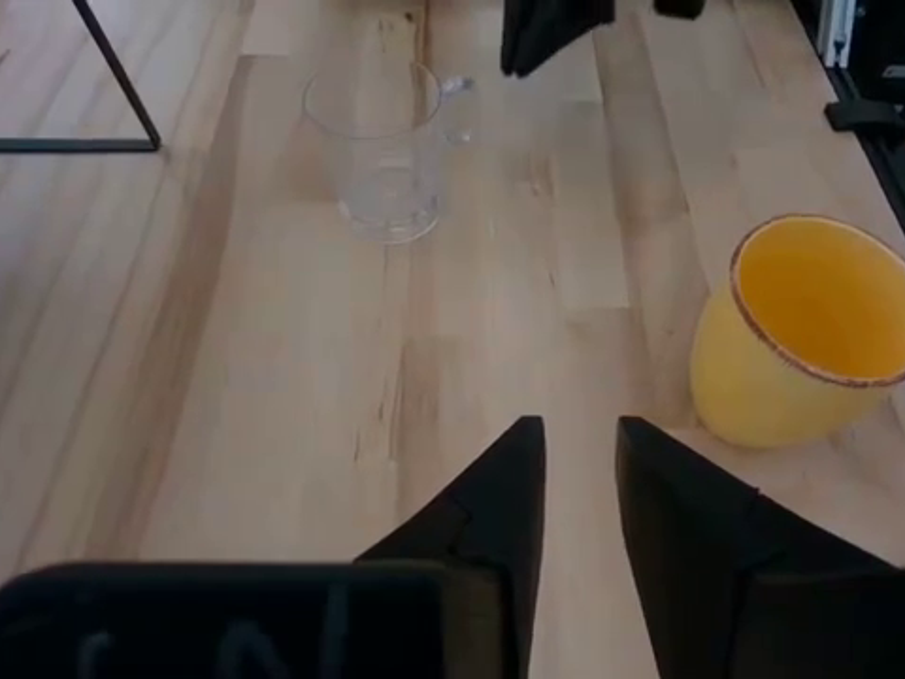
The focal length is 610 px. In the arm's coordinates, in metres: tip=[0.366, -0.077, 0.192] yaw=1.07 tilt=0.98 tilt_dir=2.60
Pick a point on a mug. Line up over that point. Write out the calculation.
Mug: pixel (813, 331)
Where the gripper would land: (528, 653)
Offset right in the picture ~ 0.141 m
Offset up in the picture ~ 0.141 m
Picture right, in the arm's axes = (cos(yaw), sin(yaw)) = (cos(1.07), sin(1.07)) = (0.480, 0.877)
Picture up, in the arm's axes = (-sin(yaw), cos(yaw)) = (-0.877, 0.480)
Move = offset right * picture right + offset up * picture up = 0.141 * (0.480, 0.877) + 0.141 * (-0.877, 0.480) = (-0.056, 0.191) m
New position = tip + move = (0.366, -0.077) + (-0.056, 0.191) = (0.310, 0.114) m
Length of the move = sqrt((-0.056)**2 + 0.191**2) = 0.199 m
Already lined up (within 0.02 m)? 0.199 >= 0.02, so no
